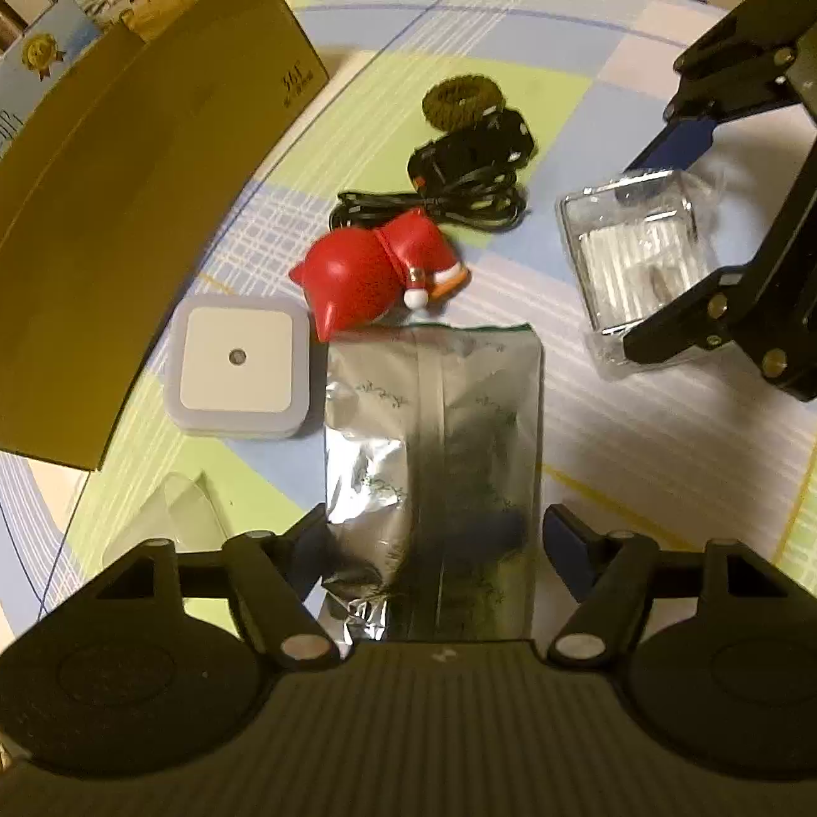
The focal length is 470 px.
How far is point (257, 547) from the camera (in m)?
0.09
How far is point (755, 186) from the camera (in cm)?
18.4
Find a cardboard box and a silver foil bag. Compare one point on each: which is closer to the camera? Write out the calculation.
Cardboard box: pixel (80, 245), depth: about 18.3 cm
Silver foil bag: pixel (432, 412), depth: about 14.0 cm
Compare the depths: 14.0 < 18.3
Closer to the camera: silver foil bag
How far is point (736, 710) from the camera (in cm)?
4.1
